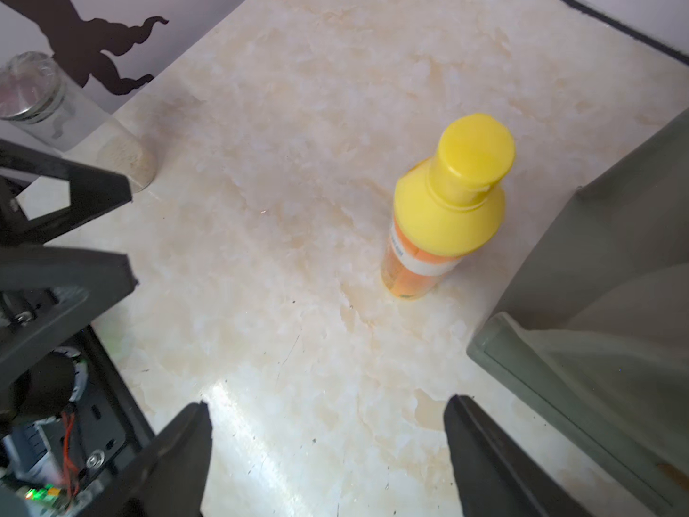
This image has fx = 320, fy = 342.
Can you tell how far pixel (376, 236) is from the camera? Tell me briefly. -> The photo places pixel (376, 236) at a depth of 36.2 centimetres.
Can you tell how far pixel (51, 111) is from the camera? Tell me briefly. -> The photo places pixel (51, 111) at a depth of 27.0 centimetres.
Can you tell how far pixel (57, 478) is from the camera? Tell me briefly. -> The photo places pixel (57, 478) at a depth of 31.7 centimetres.
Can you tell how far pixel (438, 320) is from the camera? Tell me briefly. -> The photo places pixel (438, 320) at a depth of 33.7 centimetres.
